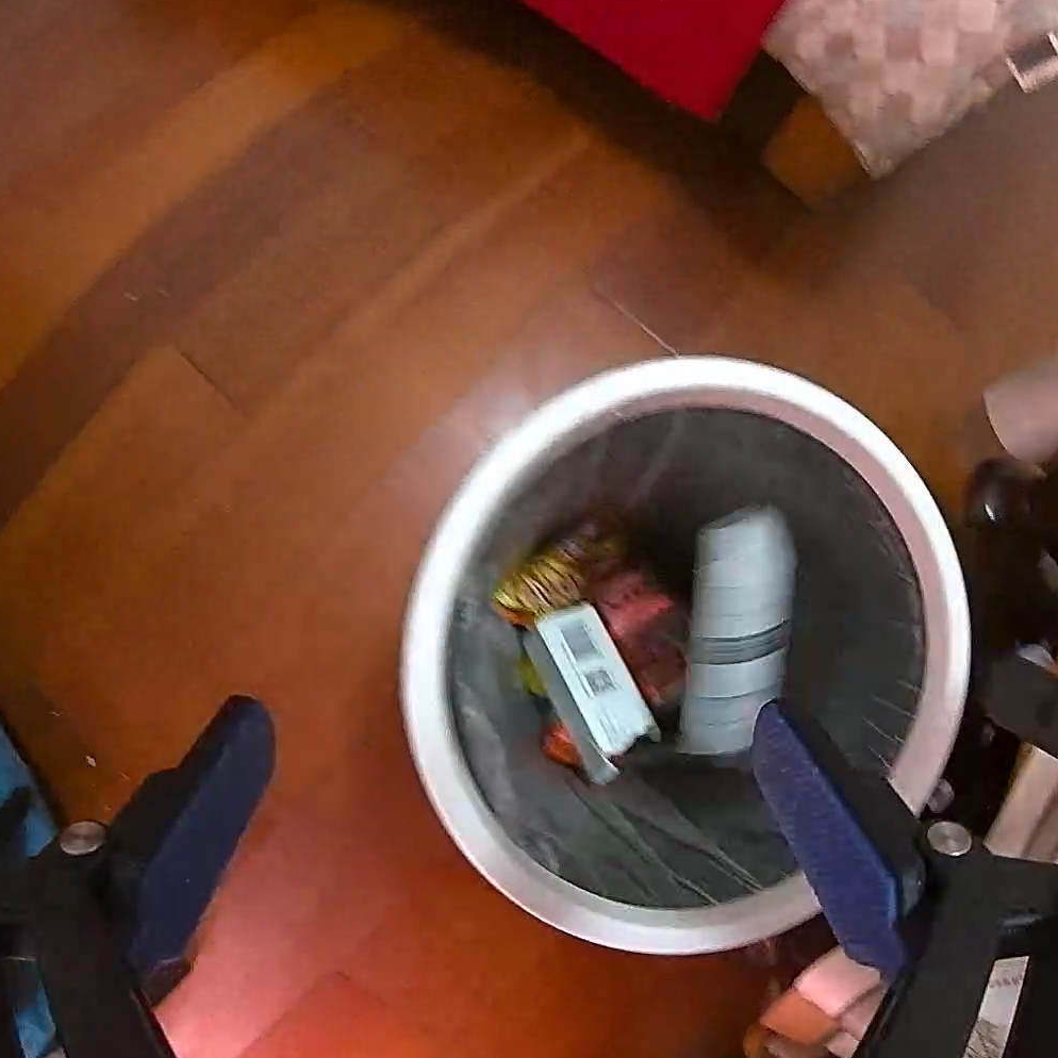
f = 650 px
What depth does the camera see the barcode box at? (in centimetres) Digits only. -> 38.3
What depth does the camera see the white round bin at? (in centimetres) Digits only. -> 22.6
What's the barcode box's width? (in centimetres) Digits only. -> 5.3
